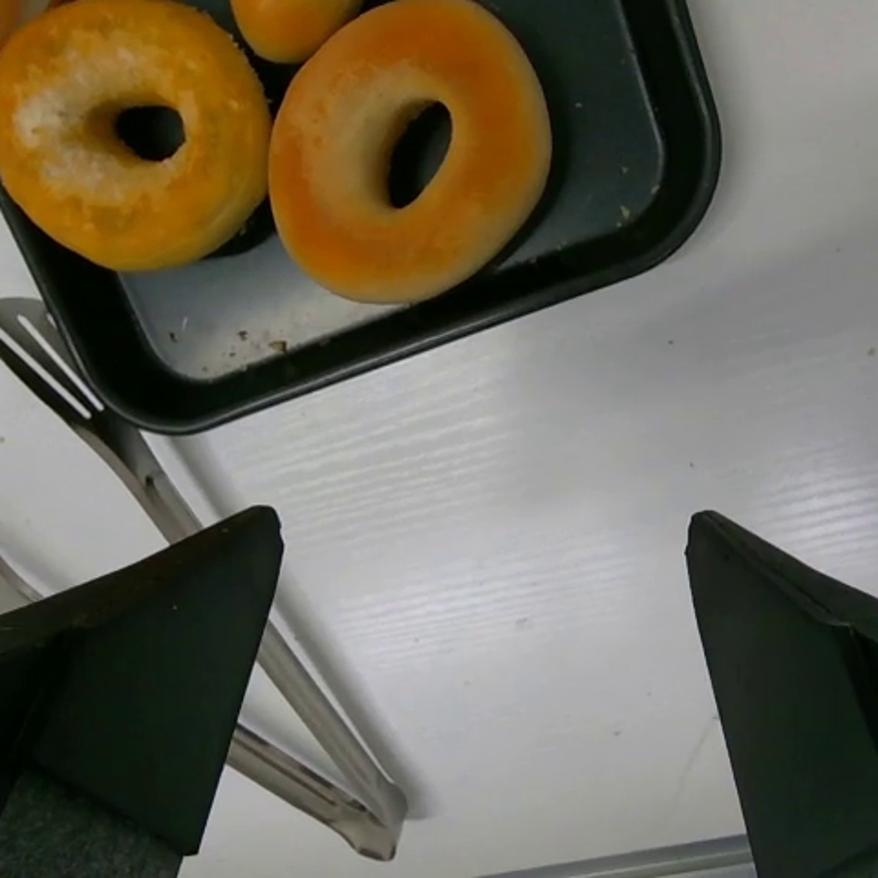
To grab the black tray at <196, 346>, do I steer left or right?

Left.

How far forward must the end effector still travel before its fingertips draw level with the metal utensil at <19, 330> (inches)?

Roughly 5.3 inches.

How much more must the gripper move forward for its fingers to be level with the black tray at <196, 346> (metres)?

Roughly 0.123 metres.

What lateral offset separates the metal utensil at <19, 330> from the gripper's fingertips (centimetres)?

19.4 centimetres left.

